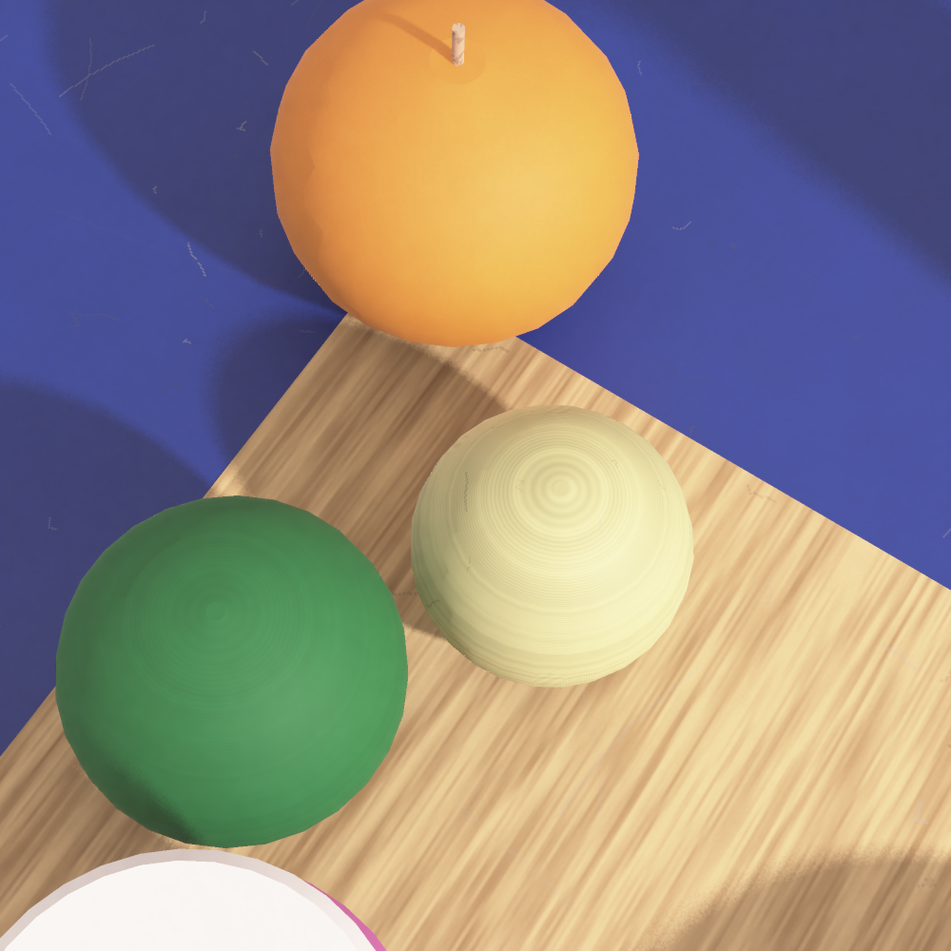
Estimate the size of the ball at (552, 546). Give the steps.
True size ≈ 5.5 cm
Opposite edges: (552, 405), (552, 687)
Size in pixels = 687 - 405 = 282 px
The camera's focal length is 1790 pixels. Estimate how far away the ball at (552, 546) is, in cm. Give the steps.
Distance = focal length × true size / size in pixels = 1790 × 5.5 / 282 = 34.9 cm
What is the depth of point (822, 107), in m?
0.440
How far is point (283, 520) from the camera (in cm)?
33.0
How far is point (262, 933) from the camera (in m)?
0.234
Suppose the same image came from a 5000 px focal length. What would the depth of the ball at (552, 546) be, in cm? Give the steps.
Distance = focal length × true size / size in pixels = 5000 × 5.5 / 282 = 97.5 cm
